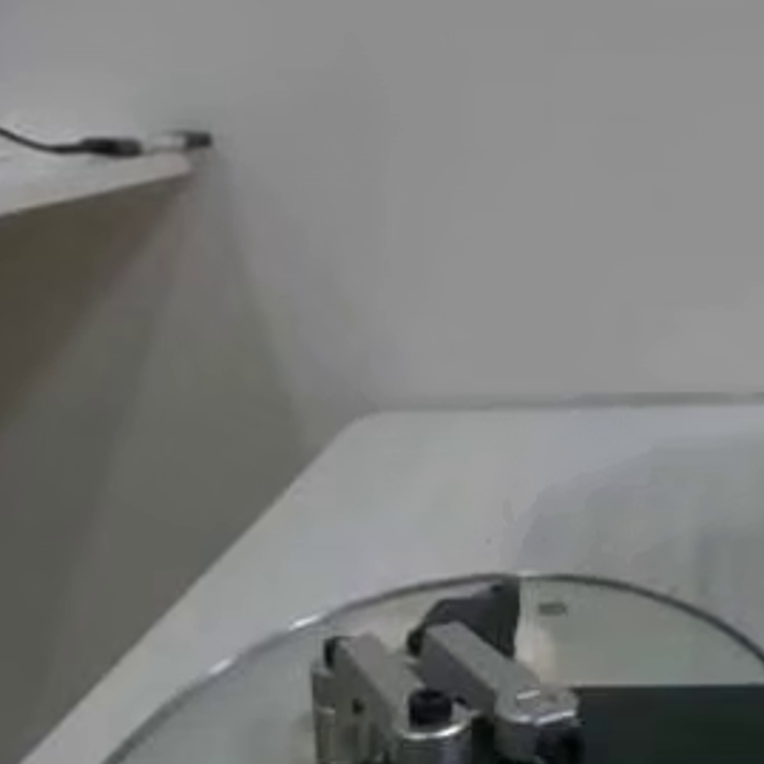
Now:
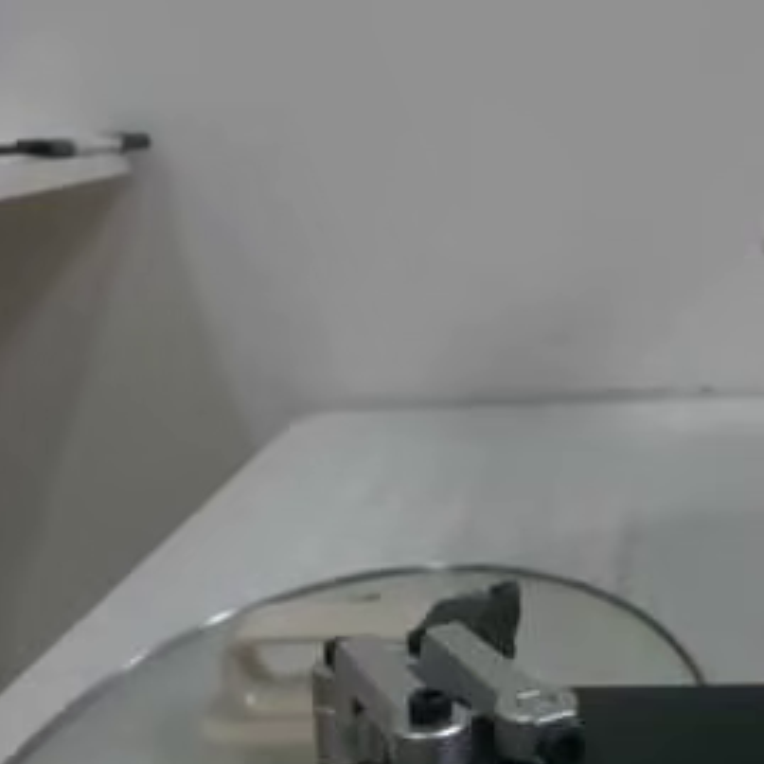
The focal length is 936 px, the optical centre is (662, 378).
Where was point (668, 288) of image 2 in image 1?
[732, 291]
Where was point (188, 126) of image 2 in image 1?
[251, 125]
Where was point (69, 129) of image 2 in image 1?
[131, 126]
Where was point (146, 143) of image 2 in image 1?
[208, 141]
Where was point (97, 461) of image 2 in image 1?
[154, 460]
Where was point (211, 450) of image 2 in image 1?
[267, 450]
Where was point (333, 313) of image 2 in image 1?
[392, 314]
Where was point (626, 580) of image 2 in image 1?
[706, 592]
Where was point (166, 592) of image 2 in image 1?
[239, 597]
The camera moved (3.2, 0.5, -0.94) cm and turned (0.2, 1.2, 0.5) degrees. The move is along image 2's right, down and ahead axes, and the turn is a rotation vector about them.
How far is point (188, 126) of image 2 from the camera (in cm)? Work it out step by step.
Match in image 1: (251, 125)
Lens distortion: small
Corrected for the turn = (251, 125) rotated by (-0.2, -1.2, -0.5) degrees = (226, 130)
Shift in x = 226 - 188 = 38 px
Pixels from centre = 226 - 662 = -436 px
Depth = (focal length · move right - pixels from centre · move ahead) / shift = (936 · 3.2 - (-436) · (-0.94)) / 38 = (2995.2 - 409.84) / 38 = 2585.36 / 38 = 68.0 cm
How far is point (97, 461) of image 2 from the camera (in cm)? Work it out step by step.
Match in image 1: (154, 460)
Lens distortion: small
Corrected for the turn = (154, 460) rotated by (-0.2, -1.2, -0.5) degrees = (129, 469)
Shift in x = 129 - 97 = 32 px
Pixels from centre = 129 - 662 = -533 px
Depth = (focal length · move right - pixels from centre · move ahead) / shift = (936 · 3.2 - (-533) · (-0.94)) / 32 = (2995.2 - 501.02) / 32 = 2494.18 / 32 = 77.9 cm
